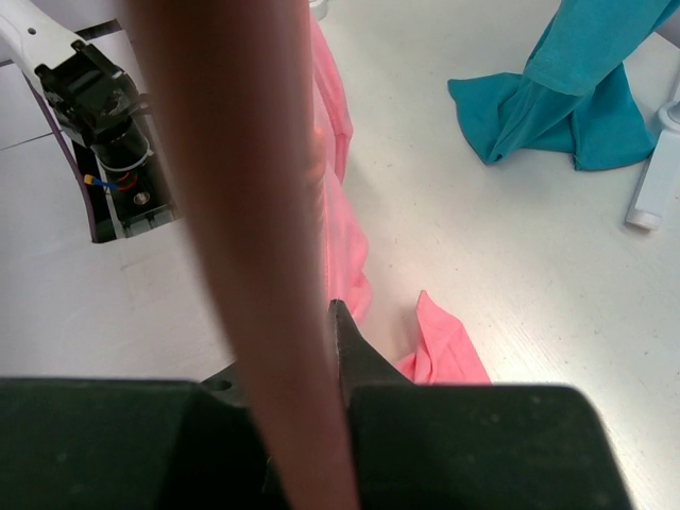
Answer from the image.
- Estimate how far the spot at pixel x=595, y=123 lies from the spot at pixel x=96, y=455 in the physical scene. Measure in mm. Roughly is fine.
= 614
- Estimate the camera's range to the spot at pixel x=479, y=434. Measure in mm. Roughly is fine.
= 32
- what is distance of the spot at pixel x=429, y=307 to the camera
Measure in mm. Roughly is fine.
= 430
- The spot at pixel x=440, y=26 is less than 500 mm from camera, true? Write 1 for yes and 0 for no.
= 0
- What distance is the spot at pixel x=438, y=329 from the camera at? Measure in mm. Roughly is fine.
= 416
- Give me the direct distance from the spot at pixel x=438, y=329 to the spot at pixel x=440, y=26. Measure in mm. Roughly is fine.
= 521
